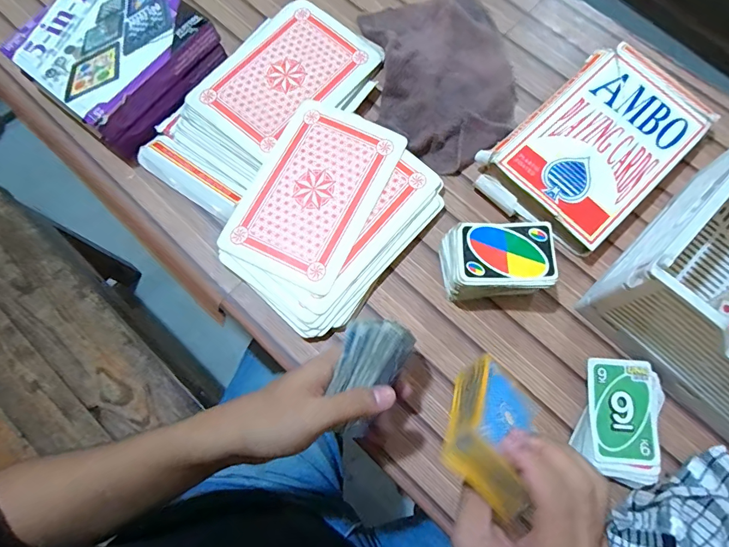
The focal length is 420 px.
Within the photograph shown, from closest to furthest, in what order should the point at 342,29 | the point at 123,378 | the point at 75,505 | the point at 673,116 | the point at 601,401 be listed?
1. the point at 75,505
2. the point at 601,401
3. the point at 673,116
4. the point at 342,29
5. the point at 123,378

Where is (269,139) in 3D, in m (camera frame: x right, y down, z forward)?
(-0.098, -0.138, 0.448)

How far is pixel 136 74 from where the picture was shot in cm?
43.4

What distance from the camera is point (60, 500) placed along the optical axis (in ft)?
1.051

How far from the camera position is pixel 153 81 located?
1.446 feet

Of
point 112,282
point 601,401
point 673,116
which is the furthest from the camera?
point 112,282

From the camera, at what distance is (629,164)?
0.413m

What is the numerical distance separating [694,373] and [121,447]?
0.458 m

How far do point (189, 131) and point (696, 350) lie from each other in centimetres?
50.6

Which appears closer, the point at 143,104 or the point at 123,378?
the point at 143,104

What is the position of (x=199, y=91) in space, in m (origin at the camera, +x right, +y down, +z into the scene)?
(-0.174, -0.192, 0.462)

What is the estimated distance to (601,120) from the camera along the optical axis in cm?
42.5

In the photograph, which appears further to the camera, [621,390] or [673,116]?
[673,116]

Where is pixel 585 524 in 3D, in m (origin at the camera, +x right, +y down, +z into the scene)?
(0.123, 0.139, 0.228)

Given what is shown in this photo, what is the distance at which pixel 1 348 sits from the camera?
71.7 centimetres

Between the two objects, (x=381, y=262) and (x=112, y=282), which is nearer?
(x=381, y=262)

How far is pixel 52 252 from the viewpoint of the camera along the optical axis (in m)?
0.773

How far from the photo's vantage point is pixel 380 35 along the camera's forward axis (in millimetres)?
483

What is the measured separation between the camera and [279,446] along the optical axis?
0.281 metres

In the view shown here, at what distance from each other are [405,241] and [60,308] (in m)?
0.631

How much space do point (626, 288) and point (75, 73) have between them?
1.775ft

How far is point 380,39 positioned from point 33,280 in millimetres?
696

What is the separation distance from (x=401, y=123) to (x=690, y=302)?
1.010 ft
